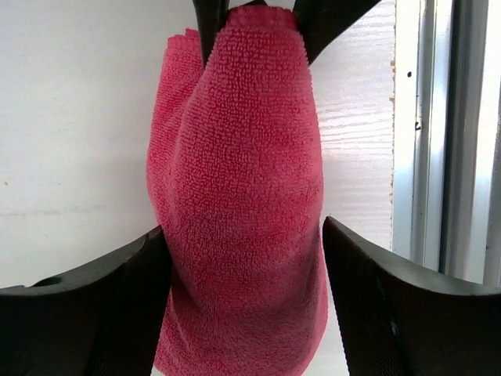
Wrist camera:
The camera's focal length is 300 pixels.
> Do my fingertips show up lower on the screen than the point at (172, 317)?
Nope
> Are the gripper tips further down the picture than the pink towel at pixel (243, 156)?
Yep
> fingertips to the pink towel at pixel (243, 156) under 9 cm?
Yep
